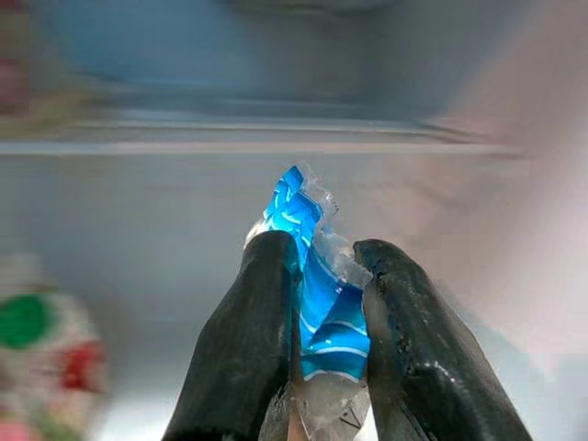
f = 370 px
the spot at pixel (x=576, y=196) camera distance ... 6.8 inches
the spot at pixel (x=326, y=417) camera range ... 3.1 inches
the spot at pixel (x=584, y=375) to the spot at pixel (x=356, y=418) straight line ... 5.8 inches
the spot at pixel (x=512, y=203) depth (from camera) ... 8.1 inches
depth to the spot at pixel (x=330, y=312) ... 2.8 inches
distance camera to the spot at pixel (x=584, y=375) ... 6.5 inches
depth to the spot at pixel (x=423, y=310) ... 2.6 inches
